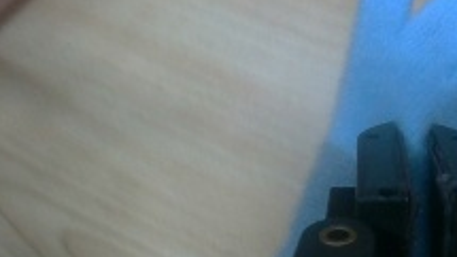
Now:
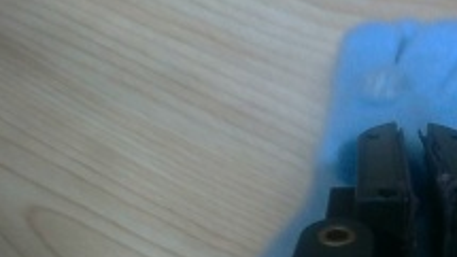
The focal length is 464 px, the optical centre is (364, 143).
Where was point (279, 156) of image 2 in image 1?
[283, 183]
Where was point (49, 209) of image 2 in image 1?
[82, 233]
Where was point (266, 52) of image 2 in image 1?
[270, 87]
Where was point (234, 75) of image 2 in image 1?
[242, 109]
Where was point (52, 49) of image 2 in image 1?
[76, 87]
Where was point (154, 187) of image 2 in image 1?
[173, 213]
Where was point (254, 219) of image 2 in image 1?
[262, 240]
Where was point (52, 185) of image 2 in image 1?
[83, 212]
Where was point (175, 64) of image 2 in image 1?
[188, 100]
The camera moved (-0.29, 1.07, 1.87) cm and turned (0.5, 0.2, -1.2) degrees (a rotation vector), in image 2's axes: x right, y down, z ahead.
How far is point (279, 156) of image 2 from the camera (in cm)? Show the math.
In image 1: (283, 183)
Lens distortion: small
Corrected for the turn = (283, 183) rotated by (-0.5, -0.2, 1.2) degrees = (280, 185)
Shift in y = 185 − 156 = 29 px
Pixels from centre = 185 − 143 = 42 px
Depth = (focal length × move down − pixels from centre × move ahead) ÷ shift = (464 × 1.07 − 42 × 1.87) ÷ 29 = (496.48 − 78.54) ÷ 29 = 417.94 ÷ 29 = 14.4 cm
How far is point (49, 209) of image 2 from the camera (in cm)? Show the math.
In image 1: (82, 233)
Lens distortion: small
Corrected for the turn = (82, 233) rotated by (-0.5, -0.2, 1.2) degrees = (77, 231)
Shift in x = 77 − 49 = 28 px
Pixels from centre = 77 − 364 = -287 px
Depth = (focal length × move right − pixels from centre × move ahead) ÷ shift = (464 × (-0.29) − (-287) × 1.87) ÷ 28 = (-134.56 − (-536.69)) ÷ 28 = 402.13 ÷ 28 = 14.4 cm
